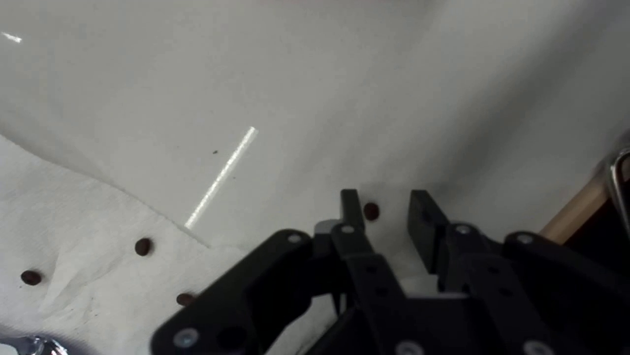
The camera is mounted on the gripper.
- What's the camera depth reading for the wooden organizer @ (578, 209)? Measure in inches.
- 7.2 inches.
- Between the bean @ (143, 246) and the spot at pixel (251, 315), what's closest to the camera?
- The spot at pixel (251, 315).
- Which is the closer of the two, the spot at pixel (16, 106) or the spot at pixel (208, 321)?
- The spot at pixel (208, 321).
